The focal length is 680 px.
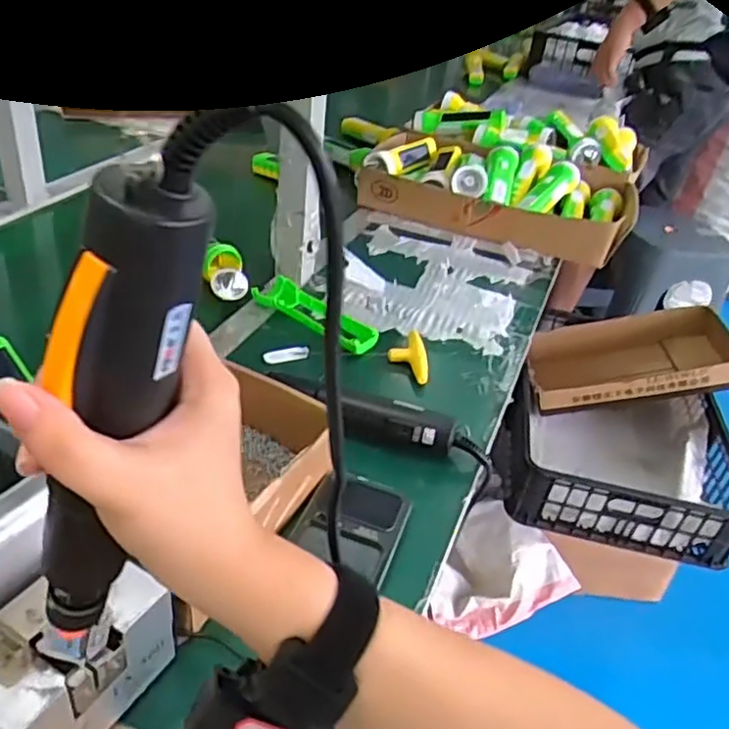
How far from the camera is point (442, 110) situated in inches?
50.24

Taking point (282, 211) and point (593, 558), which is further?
point (593, 558)

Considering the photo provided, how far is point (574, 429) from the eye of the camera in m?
1.33

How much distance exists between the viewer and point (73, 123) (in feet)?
4.36

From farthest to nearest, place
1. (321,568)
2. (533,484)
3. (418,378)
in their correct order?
1. (533,484)
2. (418,378)
3. (321,568)

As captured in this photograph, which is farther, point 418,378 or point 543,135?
point 543,135

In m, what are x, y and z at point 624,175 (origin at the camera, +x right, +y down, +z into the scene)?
(0.431, -0.312, 1.119)

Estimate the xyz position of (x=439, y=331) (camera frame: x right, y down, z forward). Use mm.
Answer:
(90, -40, 815)

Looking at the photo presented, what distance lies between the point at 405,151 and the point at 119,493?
3.268ft

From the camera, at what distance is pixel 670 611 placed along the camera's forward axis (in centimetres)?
138.9

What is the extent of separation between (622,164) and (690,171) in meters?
0.99

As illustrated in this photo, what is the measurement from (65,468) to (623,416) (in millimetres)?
1340

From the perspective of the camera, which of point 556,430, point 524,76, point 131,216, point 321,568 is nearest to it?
point 131,216

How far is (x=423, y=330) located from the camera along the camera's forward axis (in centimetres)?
81.2

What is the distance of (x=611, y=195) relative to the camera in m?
1.09

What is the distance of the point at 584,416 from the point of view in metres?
1.32

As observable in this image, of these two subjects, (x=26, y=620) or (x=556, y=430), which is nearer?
(x=26, y=620)

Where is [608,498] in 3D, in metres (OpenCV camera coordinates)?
(0.400, 0.219, 1.107)

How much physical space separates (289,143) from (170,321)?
1.988 ft

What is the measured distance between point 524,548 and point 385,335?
64.0 centimetres

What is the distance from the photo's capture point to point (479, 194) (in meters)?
1.01

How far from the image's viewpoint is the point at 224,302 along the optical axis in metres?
0.84

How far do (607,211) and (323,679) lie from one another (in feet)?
3.13
